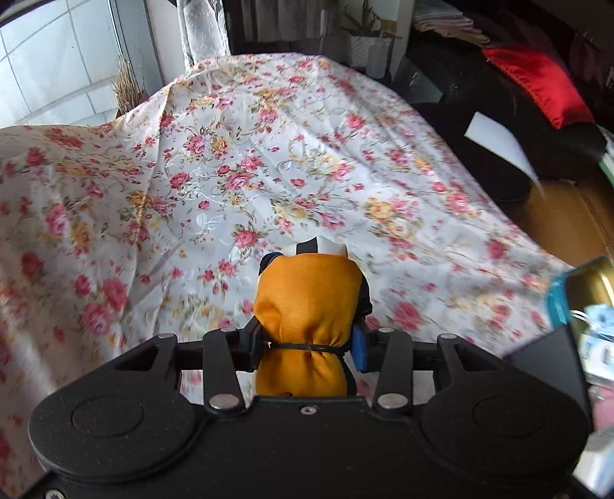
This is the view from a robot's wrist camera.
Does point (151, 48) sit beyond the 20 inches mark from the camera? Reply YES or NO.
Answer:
YES
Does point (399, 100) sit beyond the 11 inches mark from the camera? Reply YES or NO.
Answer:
YES
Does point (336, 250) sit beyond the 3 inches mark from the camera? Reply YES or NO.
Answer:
YES
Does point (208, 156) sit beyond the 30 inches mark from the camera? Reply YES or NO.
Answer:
NO
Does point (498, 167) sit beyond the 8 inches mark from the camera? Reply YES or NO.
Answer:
YES
